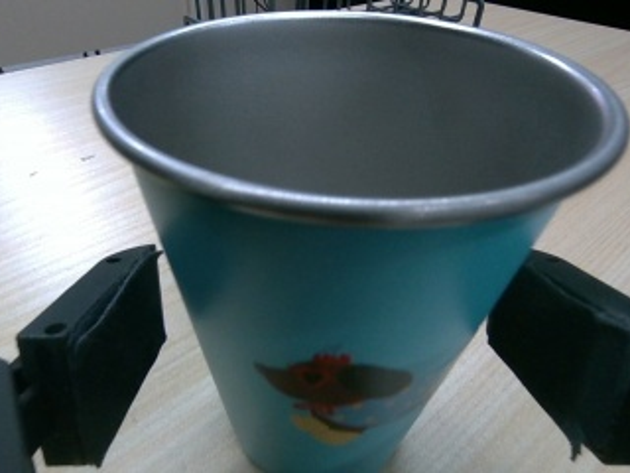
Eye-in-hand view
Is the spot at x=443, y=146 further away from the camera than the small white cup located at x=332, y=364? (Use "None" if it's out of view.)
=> None
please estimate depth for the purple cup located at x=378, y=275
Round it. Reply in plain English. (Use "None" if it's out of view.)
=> None
what is distance of the cup located at x=357, y=227 to the camera
Round it. Reply in plain English. (Use "None" if it's out of view.)
=> The camera sees the cup located at x=357, y=227 at a depth of 5 cm.
what is distance of the spot at x=367, y=369 to the camera
Round it. Reply in plain English.
=> Judging by eye, the spot at x=367, y=369 is 7 cm from the camera.
How far is the spot at x=416, y=113 from me, looking through this camera? Round it. Reply in plain English.
=> The spot at x=416, y=113 lies at roughly 11 cm from the camera.
